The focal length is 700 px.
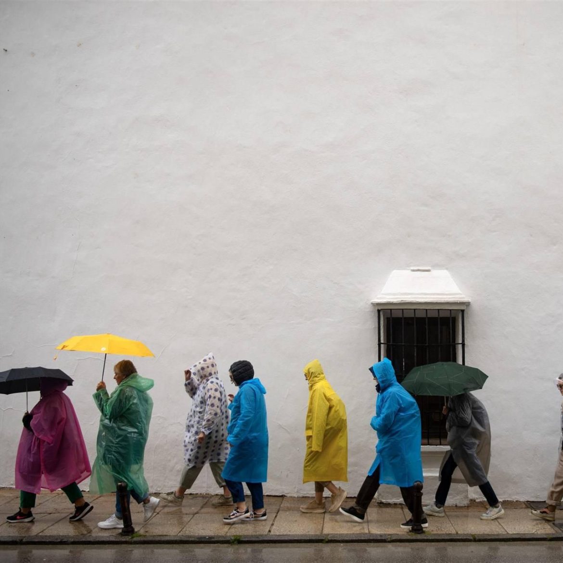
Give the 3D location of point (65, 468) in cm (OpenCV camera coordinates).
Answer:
(-227, 196, 732)

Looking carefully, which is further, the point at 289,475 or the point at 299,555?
the point at 289,475

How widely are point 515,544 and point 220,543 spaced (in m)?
2.74

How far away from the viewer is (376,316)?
8.39 m

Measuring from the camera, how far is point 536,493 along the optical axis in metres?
8.10

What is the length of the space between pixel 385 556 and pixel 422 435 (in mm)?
2469

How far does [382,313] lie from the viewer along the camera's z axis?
8.44 metres

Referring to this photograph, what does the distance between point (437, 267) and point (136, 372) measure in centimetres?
374

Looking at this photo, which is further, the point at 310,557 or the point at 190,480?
the point at 190,480

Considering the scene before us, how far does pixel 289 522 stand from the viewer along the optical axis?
7152 mm

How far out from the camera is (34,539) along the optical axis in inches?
261

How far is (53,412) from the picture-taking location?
737cm

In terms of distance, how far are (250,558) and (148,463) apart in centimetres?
283

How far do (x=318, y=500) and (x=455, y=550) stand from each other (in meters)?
1.77

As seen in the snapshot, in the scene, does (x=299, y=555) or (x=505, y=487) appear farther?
(x=505, y=487)

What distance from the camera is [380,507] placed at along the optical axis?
308 inches

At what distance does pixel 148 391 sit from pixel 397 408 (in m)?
3.24

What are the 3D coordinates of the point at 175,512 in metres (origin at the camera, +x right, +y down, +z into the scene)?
(-1.16, 2.54, 7.67)

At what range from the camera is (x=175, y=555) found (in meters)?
6.26

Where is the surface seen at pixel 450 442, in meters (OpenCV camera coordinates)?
(1.76, 1.68, 7.29)

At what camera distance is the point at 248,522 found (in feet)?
23.4
